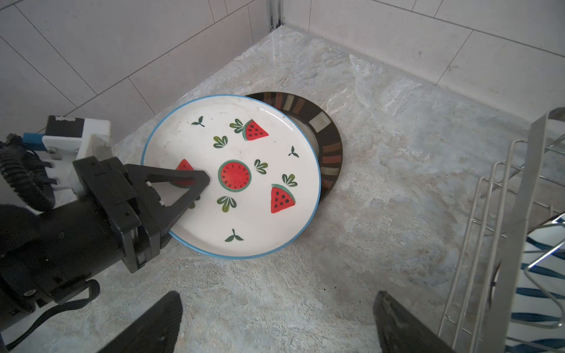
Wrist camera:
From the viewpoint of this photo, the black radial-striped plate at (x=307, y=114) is 319 millimetres away.
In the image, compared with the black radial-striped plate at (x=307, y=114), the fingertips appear lower.
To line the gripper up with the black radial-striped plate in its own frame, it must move 46 millimetres up.
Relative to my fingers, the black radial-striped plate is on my right.
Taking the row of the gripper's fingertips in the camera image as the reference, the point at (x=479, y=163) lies above it.
